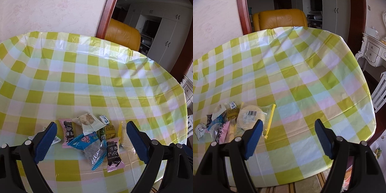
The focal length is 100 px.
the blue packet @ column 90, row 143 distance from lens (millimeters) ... 190
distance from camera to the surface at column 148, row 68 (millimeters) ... 511
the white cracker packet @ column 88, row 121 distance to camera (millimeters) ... 241
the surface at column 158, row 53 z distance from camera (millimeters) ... 1676
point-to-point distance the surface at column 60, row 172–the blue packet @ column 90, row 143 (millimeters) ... 102
